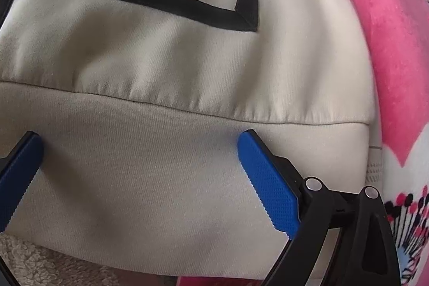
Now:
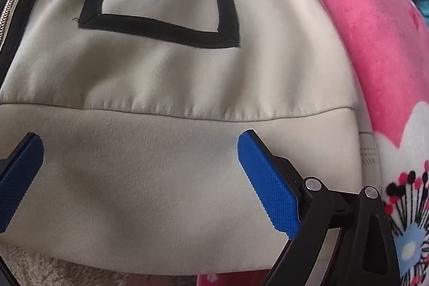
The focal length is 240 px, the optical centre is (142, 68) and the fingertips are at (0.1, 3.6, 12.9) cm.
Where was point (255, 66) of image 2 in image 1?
[271, 57]
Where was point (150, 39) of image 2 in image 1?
[156, 11]
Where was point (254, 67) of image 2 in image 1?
[270, 58]
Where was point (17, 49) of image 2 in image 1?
[5, 17]
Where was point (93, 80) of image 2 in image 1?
[87, 56]
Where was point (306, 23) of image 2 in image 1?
[329, 14]
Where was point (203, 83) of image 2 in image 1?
[213, 70]
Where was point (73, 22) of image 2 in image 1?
out of view
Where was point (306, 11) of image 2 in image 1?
out of view
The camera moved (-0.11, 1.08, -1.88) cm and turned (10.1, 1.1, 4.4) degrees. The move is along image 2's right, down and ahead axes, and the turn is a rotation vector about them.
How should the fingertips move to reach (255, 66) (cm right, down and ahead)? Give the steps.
Same point in image 1: (271, 57)
Lens distortion: too large to triangulate
Depth ≈ 14.4 cm
Right of the camera ≈ 7.4 cm
Down from the camera ≈ -0.1 cm
From the fingertips = (right, down, depth) - fingertips = (7.4, -0.1, 14.4) - (0.1, 3.6, 12.9) = (7.3, -3.7, 1.5) cm
Between the fingers? no
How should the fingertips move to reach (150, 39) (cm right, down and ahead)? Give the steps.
Same point in image 1: (156, 11)
Lens distortion: small
Without the rotation = (156, 11) rotated by (-10.1, -1.1, -4.4) degrees = (148, 54)
Shift in y = 54 - 39 = 15 px
Pixels from centre = 54 - 68 = -14 px
Depth = (focal length × move down - pixels from centre × move ahead) / shift = (240 × 1.08 - (-14) × (-1.88)) / 15 = (259.2 - 26.32) / 15 = 232.88 / 15 = 15.5 cm
Right of the camera = (x - centre x) × depth / focal length = (150 - 142) × 15.5 / 240 = 0.5 cm
Down from the camera = (y - centre y) × depth / focal length = (39 - 68) × 15.5 / 240 = -1.9 cm
From the fingertips = (right, down, depth) - fingertips = (0.5, -1.9, 15.5) - (0.1, 3.6, 12.9) = (0.4, -5.5, 2.6) cm
Between the fingers? no
